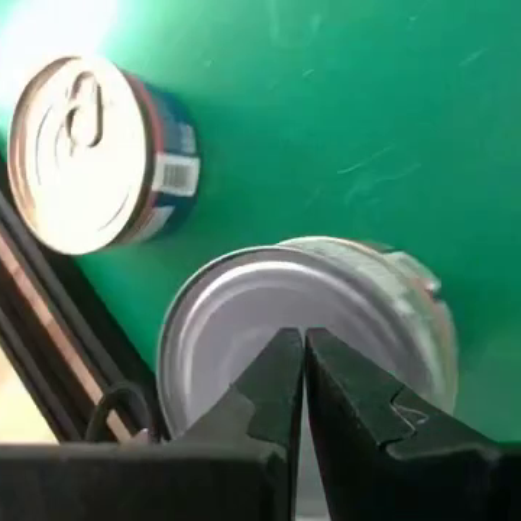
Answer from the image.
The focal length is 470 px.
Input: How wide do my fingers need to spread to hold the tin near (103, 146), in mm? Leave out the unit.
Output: 89
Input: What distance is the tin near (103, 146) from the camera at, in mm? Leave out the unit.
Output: 193
